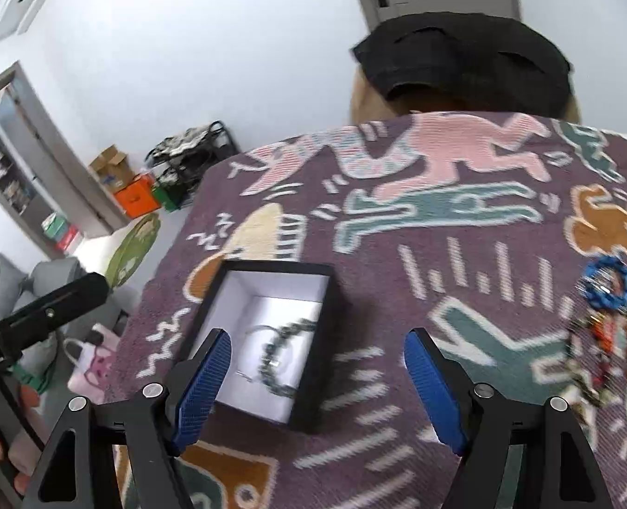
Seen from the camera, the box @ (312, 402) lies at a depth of 17.0 centimeters.
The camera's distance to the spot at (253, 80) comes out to 140.5 centimeters.
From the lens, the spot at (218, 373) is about 9.0 centimeters away.
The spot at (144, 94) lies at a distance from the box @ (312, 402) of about 209.6 centimeters.
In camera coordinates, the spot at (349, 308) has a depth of 23.5 centimeters.
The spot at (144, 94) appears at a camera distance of 146.4 centimeters.
